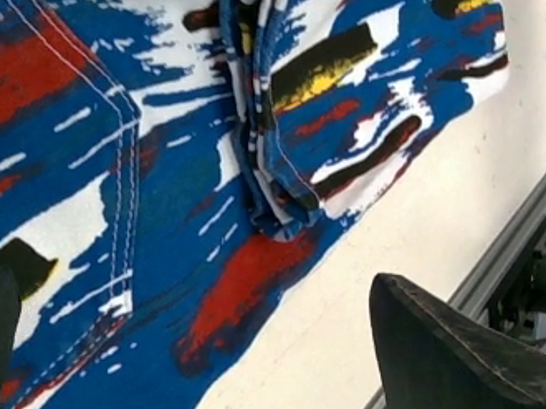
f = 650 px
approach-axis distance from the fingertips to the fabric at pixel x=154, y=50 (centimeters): 12
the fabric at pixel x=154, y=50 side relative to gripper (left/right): left
